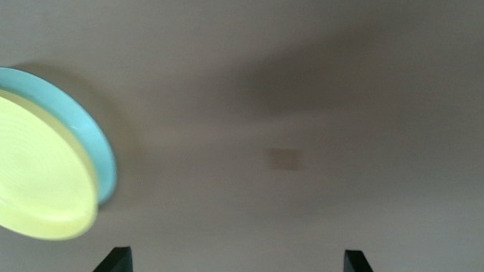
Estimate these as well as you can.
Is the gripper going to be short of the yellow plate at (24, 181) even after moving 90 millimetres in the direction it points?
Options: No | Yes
Yes
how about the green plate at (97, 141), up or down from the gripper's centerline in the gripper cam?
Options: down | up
up
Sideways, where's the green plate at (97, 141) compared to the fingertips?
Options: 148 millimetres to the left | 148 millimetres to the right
148 millimetres to the left
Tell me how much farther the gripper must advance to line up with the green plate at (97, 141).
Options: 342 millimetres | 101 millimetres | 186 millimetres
186 millimetres
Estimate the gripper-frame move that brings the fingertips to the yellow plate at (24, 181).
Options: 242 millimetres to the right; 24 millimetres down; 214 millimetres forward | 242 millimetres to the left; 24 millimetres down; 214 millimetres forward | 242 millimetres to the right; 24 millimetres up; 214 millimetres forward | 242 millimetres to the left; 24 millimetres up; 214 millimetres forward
242 millimetres to the left; 24 millimetres down; 214 millimetres forward
